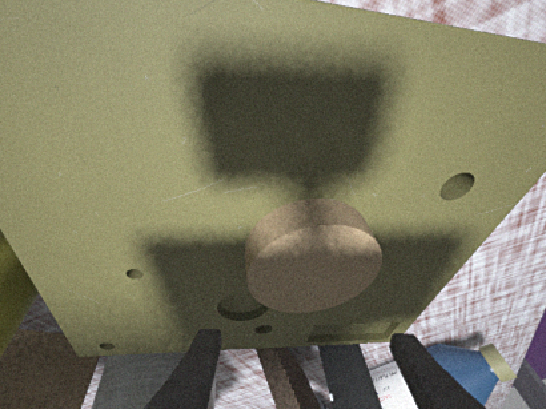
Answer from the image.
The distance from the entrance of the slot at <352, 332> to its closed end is 0.2 inches.
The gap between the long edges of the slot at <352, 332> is 0.8 inches.
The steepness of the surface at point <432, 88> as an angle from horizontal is 0 degrees.
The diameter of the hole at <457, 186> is 0.5 inches.
